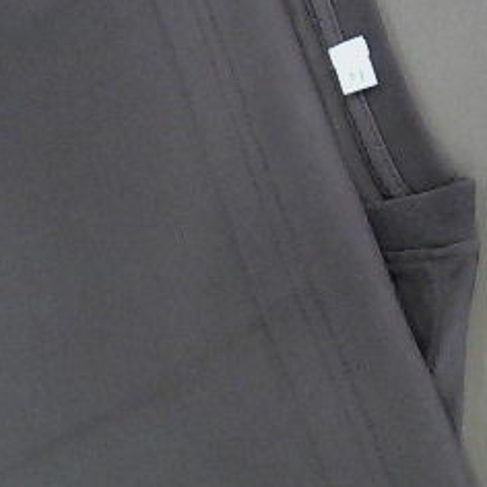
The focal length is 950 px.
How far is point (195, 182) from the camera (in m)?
0.348
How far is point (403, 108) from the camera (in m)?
0.318
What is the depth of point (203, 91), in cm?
34.9
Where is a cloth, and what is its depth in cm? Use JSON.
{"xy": [108, 291], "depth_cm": 35.9}
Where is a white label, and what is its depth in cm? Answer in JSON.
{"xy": [351, 56], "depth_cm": 32.6}
